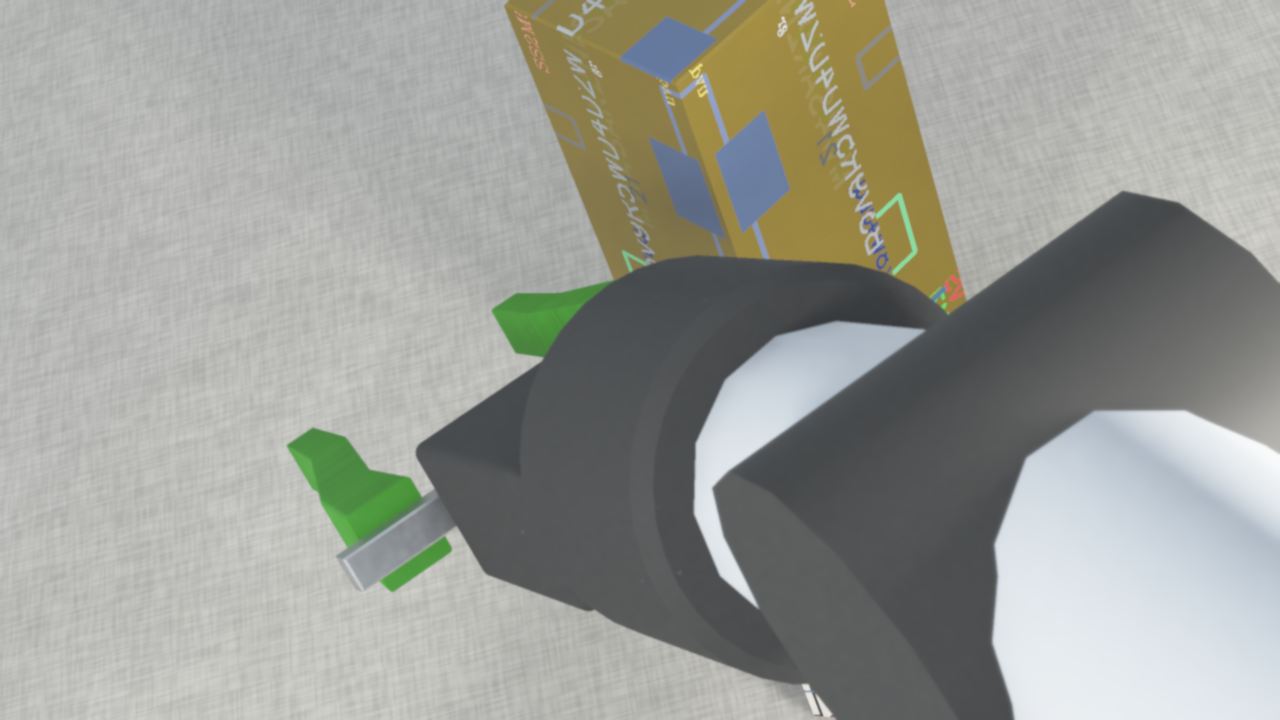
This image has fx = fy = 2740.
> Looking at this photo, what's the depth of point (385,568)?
approx. 560 millimetres
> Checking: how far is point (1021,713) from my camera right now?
approx. 366 millimetres
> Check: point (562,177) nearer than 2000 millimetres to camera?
yes
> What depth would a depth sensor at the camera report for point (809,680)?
approx. 430 millimetres
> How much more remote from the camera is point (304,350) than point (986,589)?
approx. 576 millimetres
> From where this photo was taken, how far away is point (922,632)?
approx. 365 millimetres
